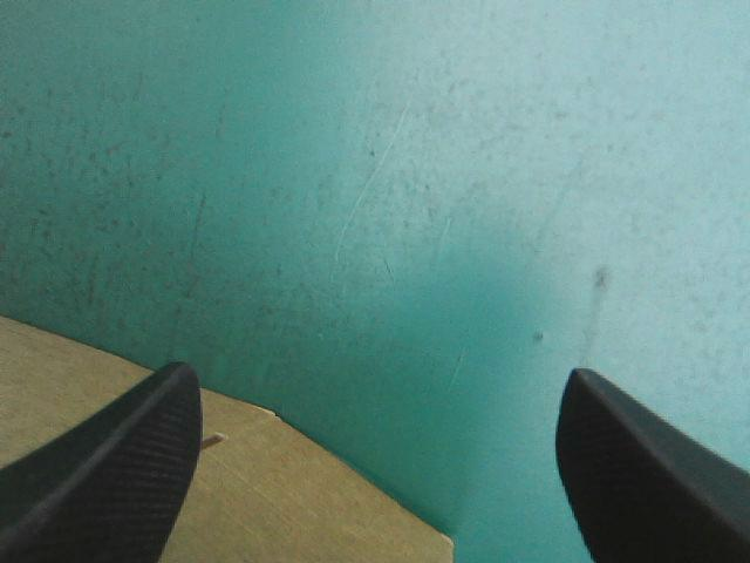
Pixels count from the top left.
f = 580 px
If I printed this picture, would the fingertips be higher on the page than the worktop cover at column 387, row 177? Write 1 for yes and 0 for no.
0

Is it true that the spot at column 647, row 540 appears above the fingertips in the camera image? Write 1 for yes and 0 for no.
0

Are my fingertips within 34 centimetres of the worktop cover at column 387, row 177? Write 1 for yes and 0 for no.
1

